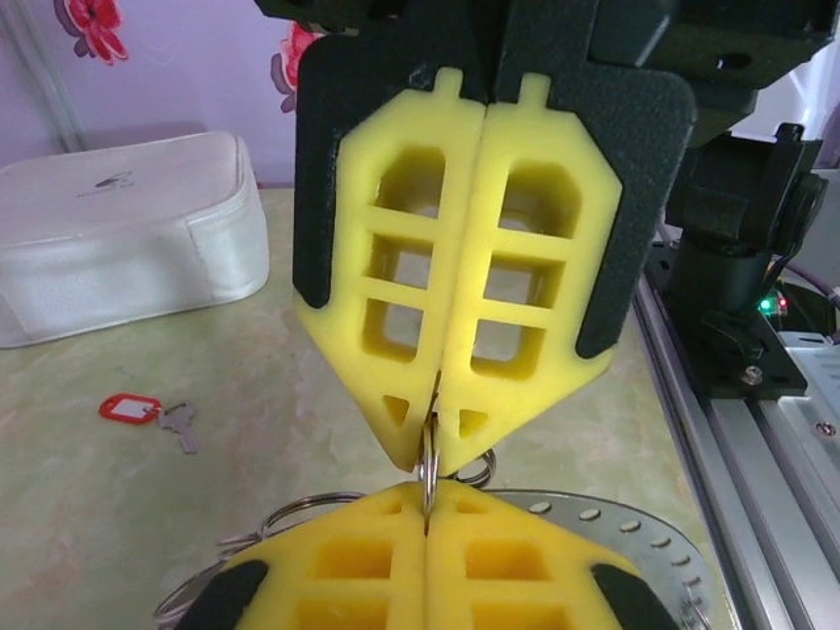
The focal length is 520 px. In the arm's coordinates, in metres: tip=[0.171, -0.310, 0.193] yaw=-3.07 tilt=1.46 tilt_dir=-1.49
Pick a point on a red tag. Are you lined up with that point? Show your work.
Red tag: pixel (130, 407)
Going straight down, the gripper lands at: (425, 475)
Offset right in the picture ≈ -0.231 m
Offset up in the picture ≈ 0.200 m
Picture right, in the arm's axes = (cos(yaw), sin(yaw)) = (cos(-3.07), sin(-3.07)) = (-0.997, -0.072)
Picture up, in the arm's axes = (-sin(yaw), cos(yaw)) = (0.072, -0.997)
Move = offset right × picture right + offset up × picture up = -0.231 × (-0.997, -0.072) + 0.200 × (0.072, -0.997) = (0.245, -0.183) m
Goal = tip + move = (0.171, -0.310) + (0.245, -0.183) = (0.416, -0.493) m
Distance to move = √(0.245² + (-0.183)²) = 0.306 m
Lined up (within 0.02 m)? 0.306 ≥ 0.02, so no
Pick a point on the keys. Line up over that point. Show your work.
Keys: pixel (181, 424)
Going straight down, the gripper lands at: (425, 475)
Offset right in the picture ≈ -0.185 m
Offset up in the picture ≈ 0.183 m
Picture right, in the arm's axes = (cos(yaw), sin(yaw)) = (cos(-3.07), sin(-3.07)) = (-0.997, -0.072)
Picture up, in the arm's axes = (-sin(yaw), cos(yaw)) = (0.072, -0.997)
Move = offset right × picture right + offset up × picture up = -0.185 × (-0.997, -0.072) + 0.183 × (0.072, -0.997) = (0.198, -0.169) m
Goal = tip + move = (0.171, -0.310) + (0.198, -0.169) = (0.369, -0.479) m
Distance to move = √(0.198² + (-0.169)²) = 0.260 m
Lined up before the move (within 0.02 m)? 0.260 ≥ 0.02, so no
